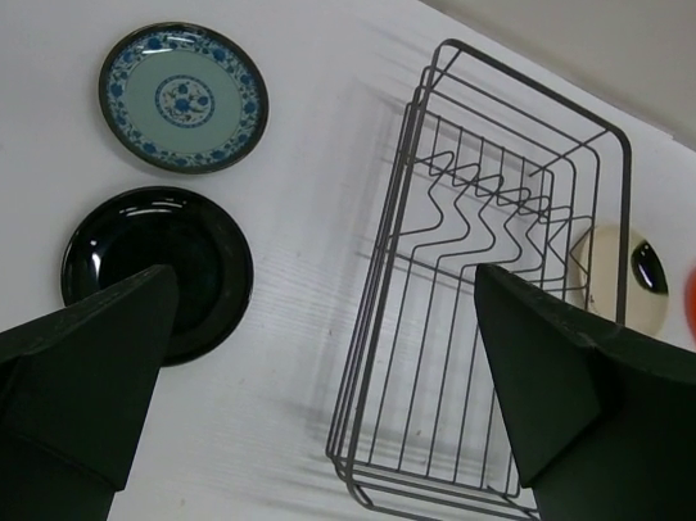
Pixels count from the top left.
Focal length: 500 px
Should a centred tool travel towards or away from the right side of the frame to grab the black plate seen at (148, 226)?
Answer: Away from.
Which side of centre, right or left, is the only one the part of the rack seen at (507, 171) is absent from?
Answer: Left.
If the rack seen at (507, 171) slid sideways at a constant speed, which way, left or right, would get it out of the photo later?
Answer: Left.
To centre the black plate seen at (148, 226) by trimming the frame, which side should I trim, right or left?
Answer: Right.
